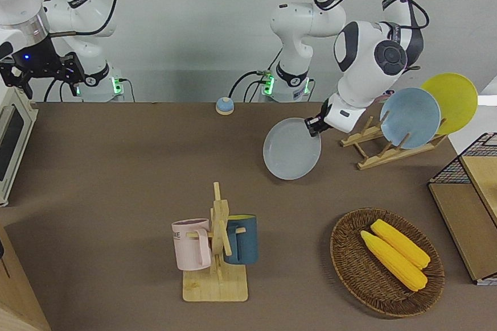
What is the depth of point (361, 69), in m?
0.708
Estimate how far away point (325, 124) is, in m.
0.911
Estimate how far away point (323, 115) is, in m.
0.881
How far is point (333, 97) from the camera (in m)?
0.805
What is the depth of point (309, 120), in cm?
91.9
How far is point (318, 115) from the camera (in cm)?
90.2
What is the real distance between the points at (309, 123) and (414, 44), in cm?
28.2
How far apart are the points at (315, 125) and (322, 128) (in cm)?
3.6
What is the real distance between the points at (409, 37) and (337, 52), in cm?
14.3
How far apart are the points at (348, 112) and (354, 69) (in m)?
0.104
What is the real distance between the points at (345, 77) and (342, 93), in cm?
3.5
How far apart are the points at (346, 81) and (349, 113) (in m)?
0.076
